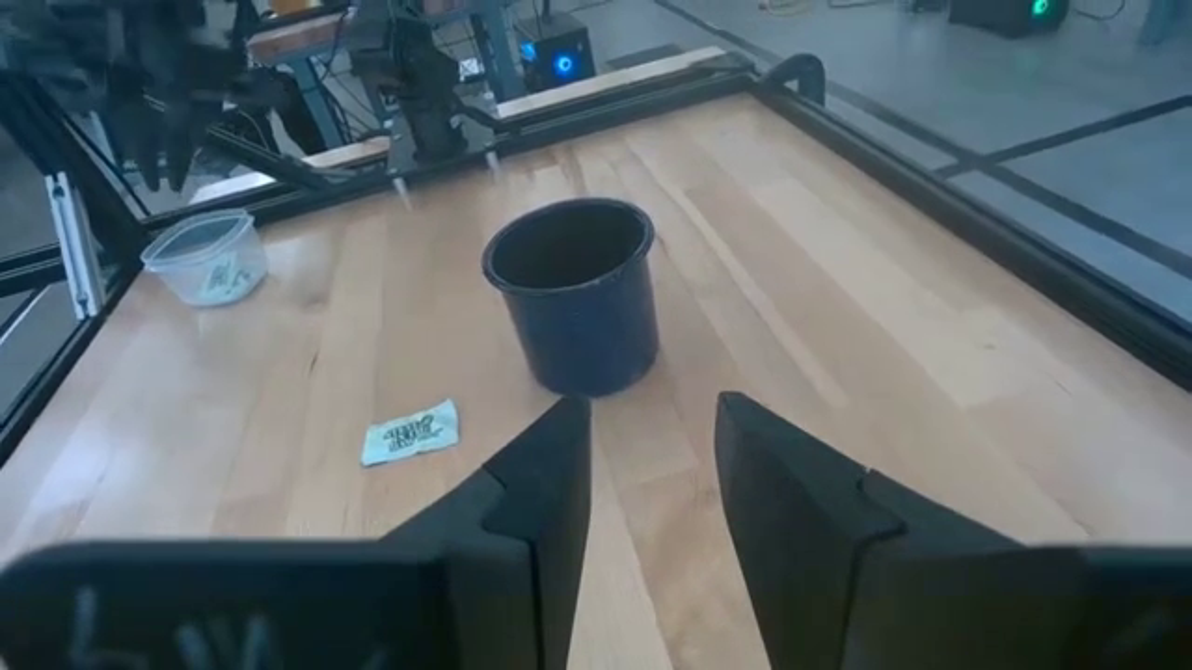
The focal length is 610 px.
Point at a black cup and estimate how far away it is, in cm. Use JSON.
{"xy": [580, 294], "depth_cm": 32.0}
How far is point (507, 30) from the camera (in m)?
2.158
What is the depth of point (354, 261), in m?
0.573
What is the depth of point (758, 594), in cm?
8.5
